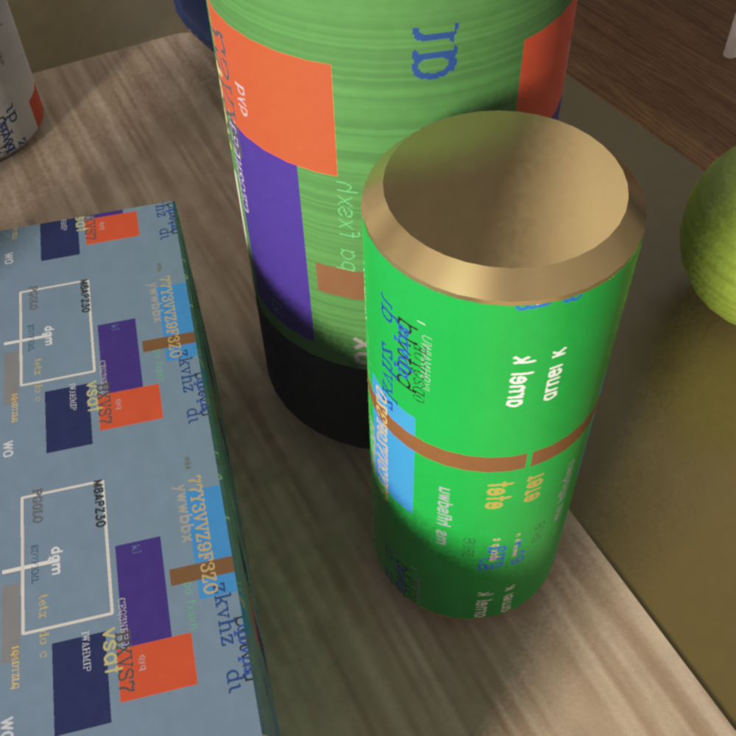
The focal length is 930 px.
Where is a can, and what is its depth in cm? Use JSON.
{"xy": [488, 346], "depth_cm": 16.7}
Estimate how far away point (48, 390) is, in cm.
22.2
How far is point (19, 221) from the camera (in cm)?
37.1
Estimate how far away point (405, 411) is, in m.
0.194
